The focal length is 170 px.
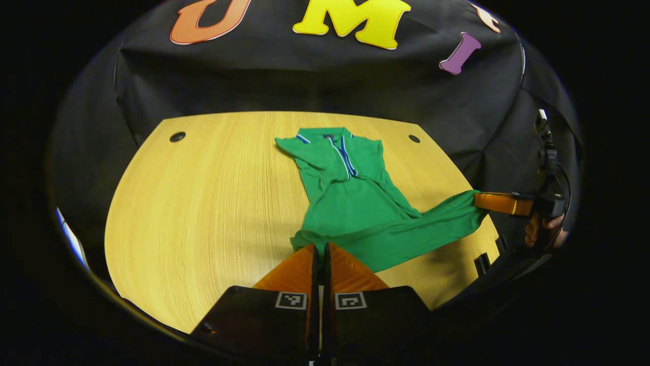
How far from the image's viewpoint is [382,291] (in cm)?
6.1

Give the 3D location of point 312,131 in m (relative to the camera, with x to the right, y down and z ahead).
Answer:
(-0.025, -0.132, 0.344)

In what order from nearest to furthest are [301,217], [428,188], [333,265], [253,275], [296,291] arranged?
1. [296,291]
2. [333,265]
3. [253,275]
4. [301,217]
5. [428,188]

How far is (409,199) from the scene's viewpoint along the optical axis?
0.280m

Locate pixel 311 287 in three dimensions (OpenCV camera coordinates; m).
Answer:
(-0.007, 0.066, 0.073)

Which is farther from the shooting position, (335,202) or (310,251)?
(335,202)

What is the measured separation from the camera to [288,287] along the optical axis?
0.234 ft

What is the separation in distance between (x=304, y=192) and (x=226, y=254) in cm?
15.9

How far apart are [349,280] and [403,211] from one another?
0.676 ft

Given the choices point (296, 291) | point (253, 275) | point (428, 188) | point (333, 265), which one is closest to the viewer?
point (296, 291)

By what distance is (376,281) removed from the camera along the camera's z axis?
78 millimetres

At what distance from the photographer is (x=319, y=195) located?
9.68 inches

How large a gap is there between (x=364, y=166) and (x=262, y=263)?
9.89 inches

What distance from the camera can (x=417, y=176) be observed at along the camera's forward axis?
1.083ft

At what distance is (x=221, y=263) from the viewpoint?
6.24 inches

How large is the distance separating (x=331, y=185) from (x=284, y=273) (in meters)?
0.194

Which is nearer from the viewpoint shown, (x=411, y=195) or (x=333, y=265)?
(x=333, y=265)

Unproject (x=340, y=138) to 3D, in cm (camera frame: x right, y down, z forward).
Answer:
(3.6, -11.5, 34.2)

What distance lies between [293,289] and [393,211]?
21.6 centimetres

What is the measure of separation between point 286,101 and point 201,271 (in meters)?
0.487

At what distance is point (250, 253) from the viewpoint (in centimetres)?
17.8

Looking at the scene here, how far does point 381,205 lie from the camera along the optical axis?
247 mm

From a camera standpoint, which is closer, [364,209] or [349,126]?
[364,209]
